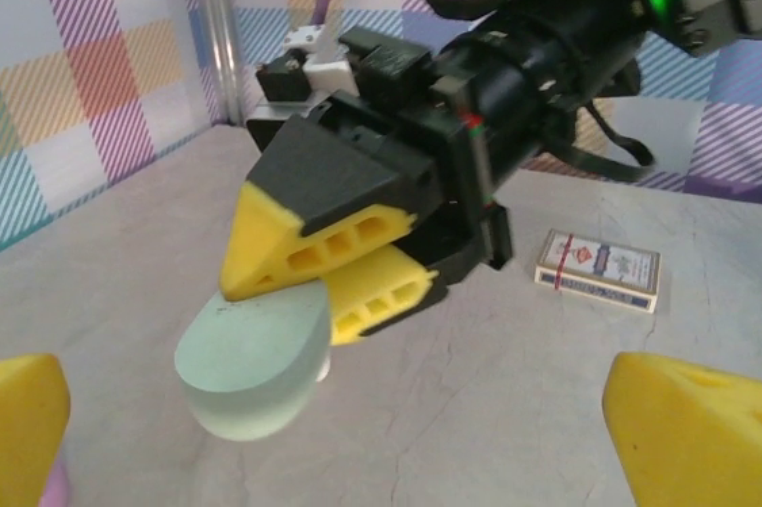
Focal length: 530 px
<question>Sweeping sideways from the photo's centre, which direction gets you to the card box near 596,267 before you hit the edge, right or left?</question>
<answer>right</answer>
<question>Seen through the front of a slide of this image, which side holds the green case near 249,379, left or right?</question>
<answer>left</answer>
